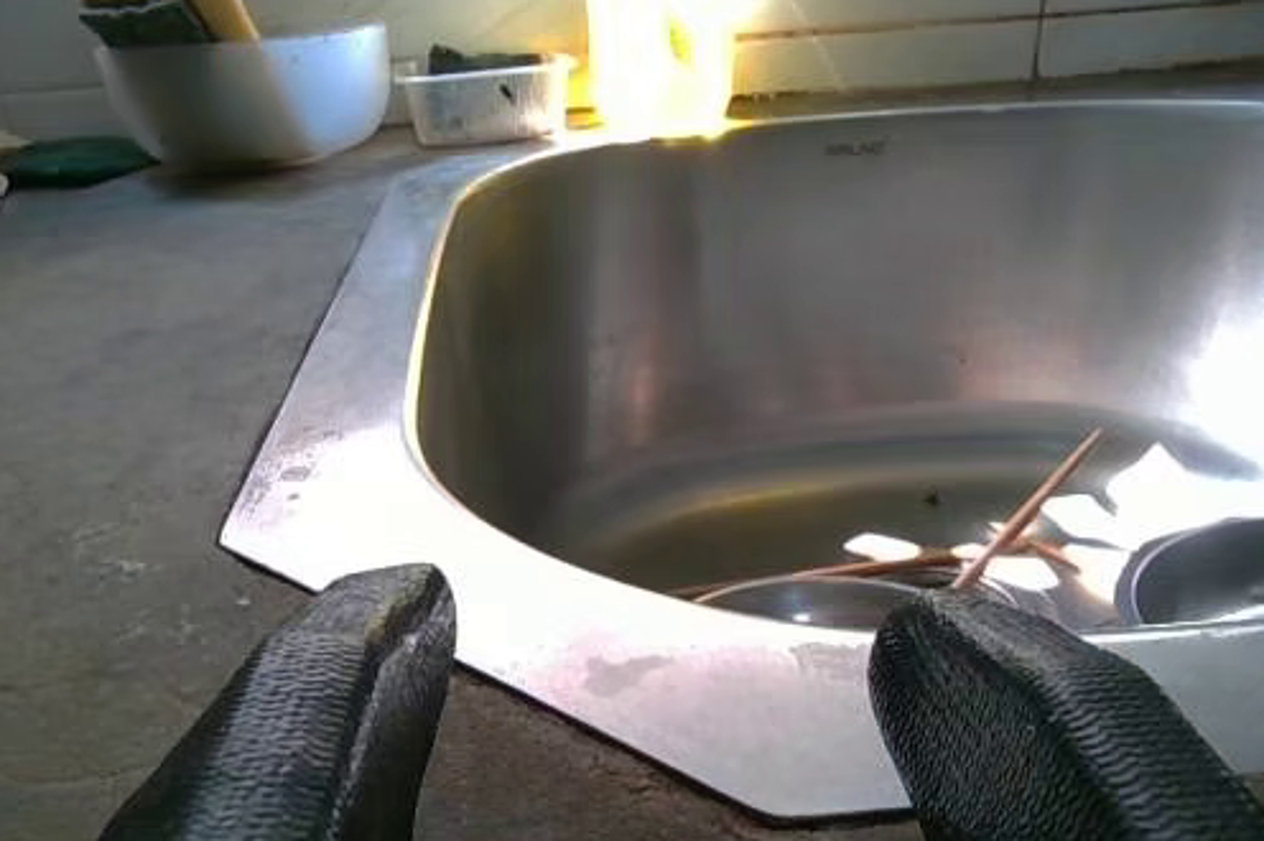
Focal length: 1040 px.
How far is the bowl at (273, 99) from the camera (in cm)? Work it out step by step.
Real size ~ 12.5 cm
Opposite edges: (117, 112), (389, 91)
Size in the image = sqrt((389 - 117)**2 + (112 - 91)**2) = 273 px
Distance from the camera = focal length * real size / size in the image = 1040 * 12.5 / 273 = 47.6 cm
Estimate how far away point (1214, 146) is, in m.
0.501
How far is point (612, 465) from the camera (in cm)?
53.4
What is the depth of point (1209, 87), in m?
0.531
